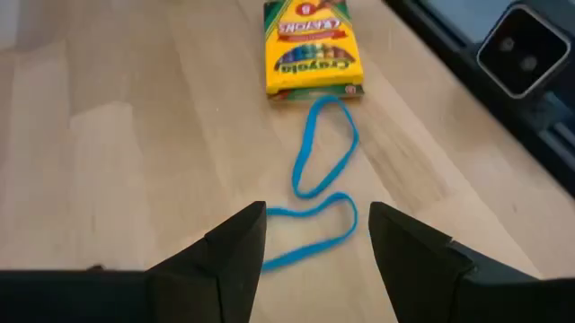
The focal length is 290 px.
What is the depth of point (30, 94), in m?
0.241
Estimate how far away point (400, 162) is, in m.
0.186
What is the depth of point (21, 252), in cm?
17.8
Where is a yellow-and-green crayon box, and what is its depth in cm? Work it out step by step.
Location: (313, 49)
Edge pixels: (264, 50), (357, 48)
Span in pixels = √((357 − 264)² + (50 − 48)²) = 93 px
Physical span ≈ 7.2 cm
Distance from the camera = focal length × physical span / span in pixels = 290 × 7.2 / 93 = 22.5 cm
